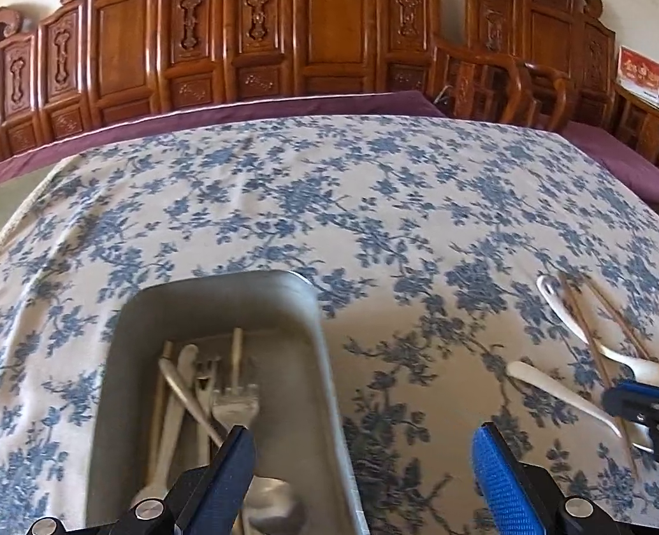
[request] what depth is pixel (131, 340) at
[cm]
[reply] 21.8 centimeters
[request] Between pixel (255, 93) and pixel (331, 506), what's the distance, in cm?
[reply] 125.3 centimeters
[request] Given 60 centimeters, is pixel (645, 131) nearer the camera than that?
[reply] No
